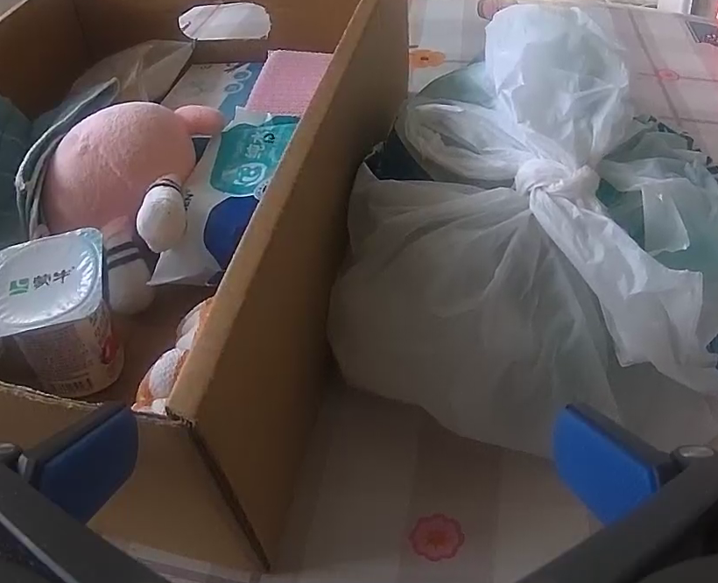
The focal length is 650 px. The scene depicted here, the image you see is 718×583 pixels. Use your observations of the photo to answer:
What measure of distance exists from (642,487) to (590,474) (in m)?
0.017

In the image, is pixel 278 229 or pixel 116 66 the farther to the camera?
pixel 116 66

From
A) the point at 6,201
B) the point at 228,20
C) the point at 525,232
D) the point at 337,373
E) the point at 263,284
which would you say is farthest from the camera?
the point at 228,20

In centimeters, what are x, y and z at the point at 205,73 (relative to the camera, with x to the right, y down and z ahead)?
(-12.2, -17.3, 49.3)

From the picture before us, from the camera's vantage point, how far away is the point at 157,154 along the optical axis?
1.109 feet

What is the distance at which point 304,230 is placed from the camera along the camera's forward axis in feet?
0.738

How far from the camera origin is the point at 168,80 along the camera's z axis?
0.478 m

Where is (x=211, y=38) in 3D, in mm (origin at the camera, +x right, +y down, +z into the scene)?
(-119, -203, 492)

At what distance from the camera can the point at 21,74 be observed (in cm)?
41.5

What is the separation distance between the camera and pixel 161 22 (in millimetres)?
487

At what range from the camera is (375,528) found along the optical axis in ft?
0.870

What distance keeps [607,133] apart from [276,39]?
0.307 m

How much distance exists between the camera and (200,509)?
0.190 m

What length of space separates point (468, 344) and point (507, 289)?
2.7 centimetres

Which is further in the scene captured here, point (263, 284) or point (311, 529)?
point (311, 529)

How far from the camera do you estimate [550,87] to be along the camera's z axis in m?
0.277

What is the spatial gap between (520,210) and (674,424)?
0.433ft

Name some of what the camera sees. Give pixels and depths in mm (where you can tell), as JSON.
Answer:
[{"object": "plush toy", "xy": [118, 162], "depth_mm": 327}, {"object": "tied white plastic bag", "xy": [545, 238]}]
